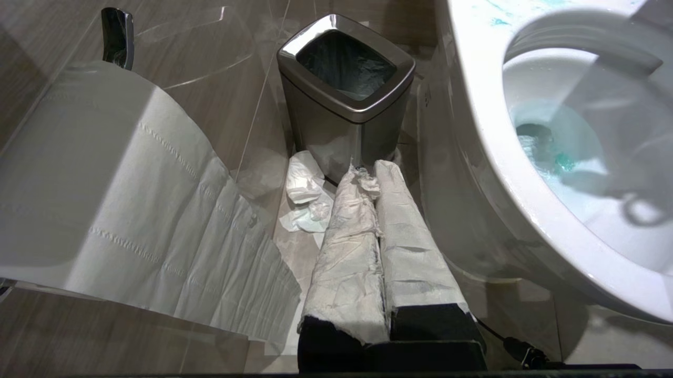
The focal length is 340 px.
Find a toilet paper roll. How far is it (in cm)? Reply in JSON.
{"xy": [132, 227], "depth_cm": 14.9}
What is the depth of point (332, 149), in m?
0.674
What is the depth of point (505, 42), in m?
0.440
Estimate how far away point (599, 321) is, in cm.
67.6
